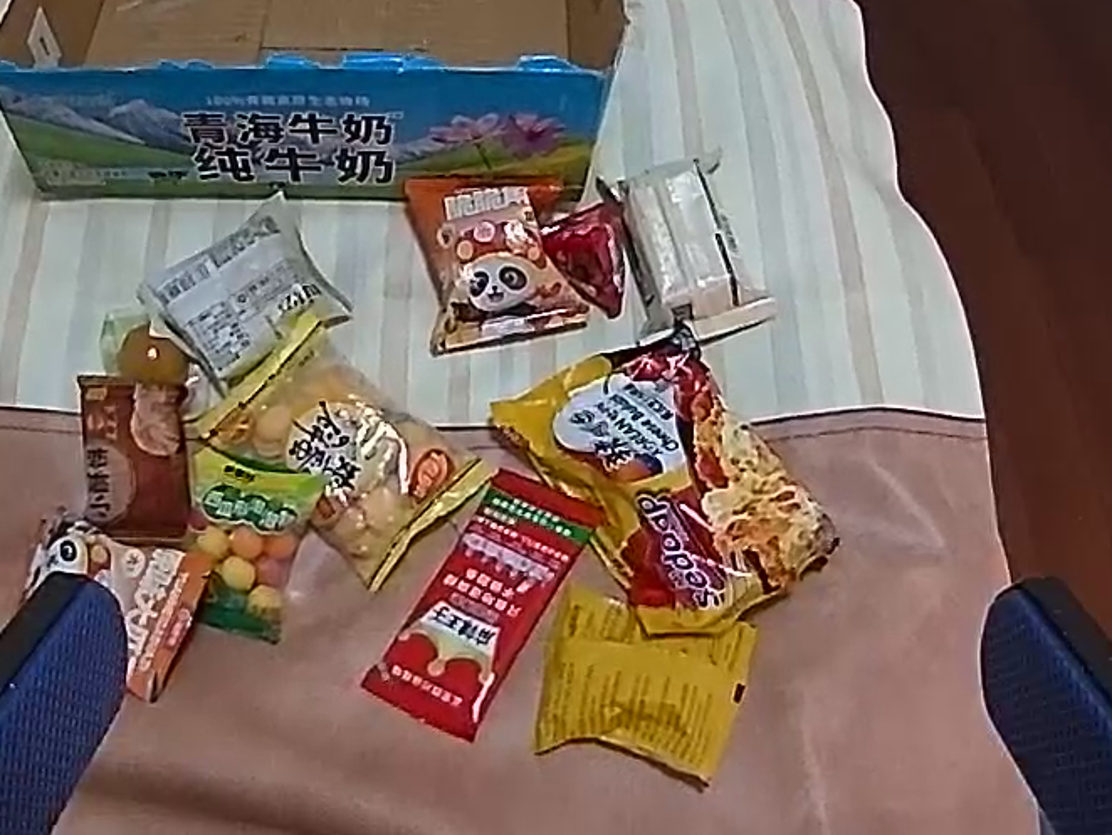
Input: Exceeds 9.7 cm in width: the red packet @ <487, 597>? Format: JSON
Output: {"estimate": false}
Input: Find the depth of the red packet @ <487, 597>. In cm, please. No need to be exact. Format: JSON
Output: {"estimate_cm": 46}
